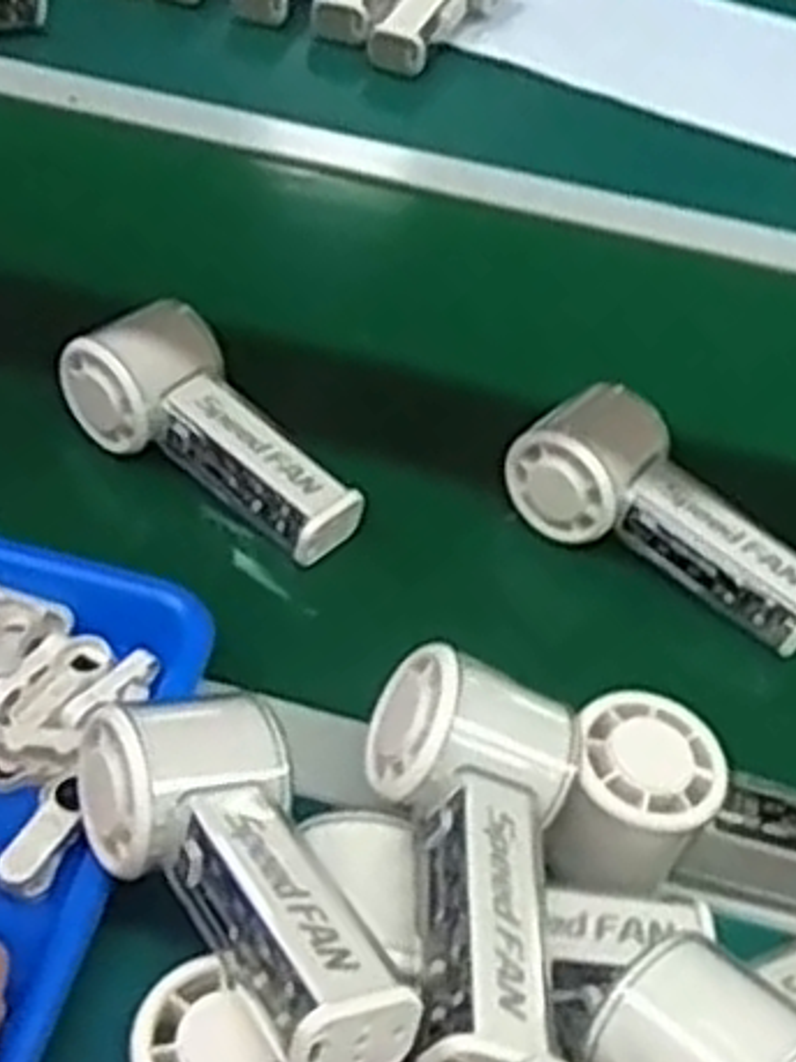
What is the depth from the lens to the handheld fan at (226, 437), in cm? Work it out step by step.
Opposite edges: (102, 327), (317, 564)
Real span across the line of sight ≈ 14.8 cm
Span in pixels = √((317 - 102)² + (564 - 327)²) = 320 px
Focal length ≈ 1380 px
Distance from the camera = focal length × real span / span in pixels = 1380 × 14.8 / 320 = 63.8 cm
